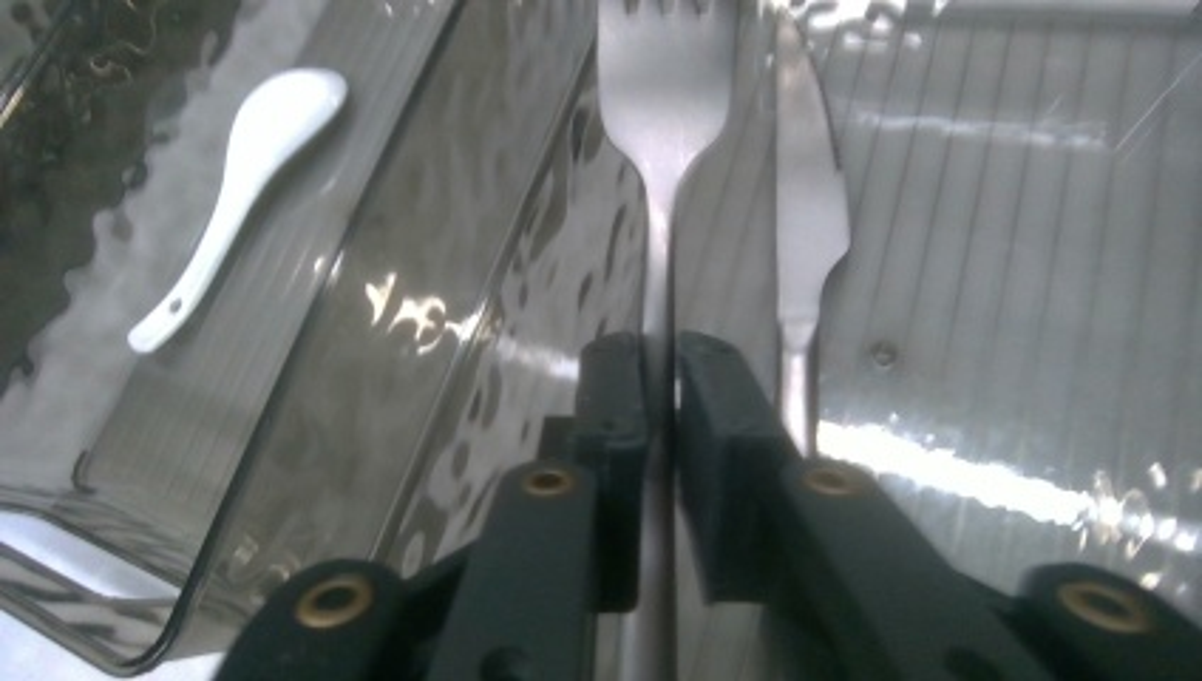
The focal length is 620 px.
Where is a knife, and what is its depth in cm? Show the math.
Pixel: (812, 191)
Edges: (777, 234), (848, 233)
Size in the image = √((848 − 777)² + (234 − 233)²) = 71 px
Physical size ≈ 2.0 cm
Depth = focal length × physical size ÷ size in the image = 620 × 2.0 ÷ 71 = 17.5 cm
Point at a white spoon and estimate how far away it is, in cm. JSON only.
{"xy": [290, 106], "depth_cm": 24.0}
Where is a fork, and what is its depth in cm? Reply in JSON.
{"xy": [664, 38], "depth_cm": 11.9}
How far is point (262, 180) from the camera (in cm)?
23.9
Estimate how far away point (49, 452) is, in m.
0.237
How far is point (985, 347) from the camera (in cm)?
16.3
